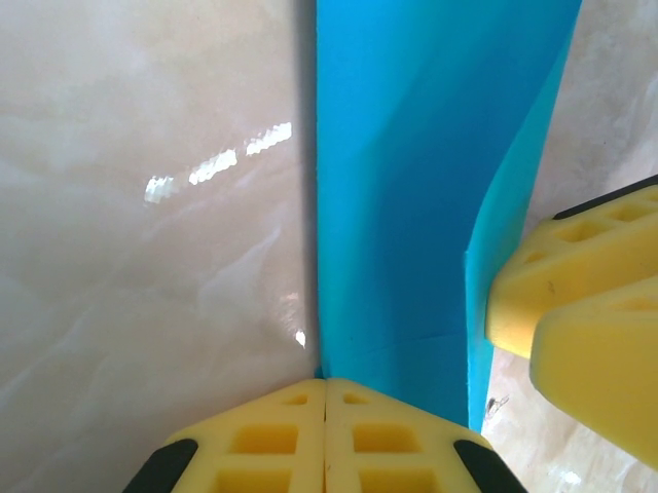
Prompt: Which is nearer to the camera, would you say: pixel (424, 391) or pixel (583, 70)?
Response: pixel (424, 391)

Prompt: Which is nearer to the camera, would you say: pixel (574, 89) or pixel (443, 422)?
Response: pixel (443, 422)

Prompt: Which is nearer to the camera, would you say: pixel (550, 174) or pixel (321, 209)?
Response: pixel (321, 209)

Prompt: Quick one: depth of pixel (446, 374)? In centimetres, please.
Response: approximately 10.4 cm

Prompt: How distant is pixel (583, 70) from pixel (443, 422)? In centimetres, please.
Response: approximately 13.1 cm

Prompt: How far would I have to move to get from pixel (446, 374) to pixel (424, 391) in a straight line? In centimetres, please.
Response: approximately 0.8 cm

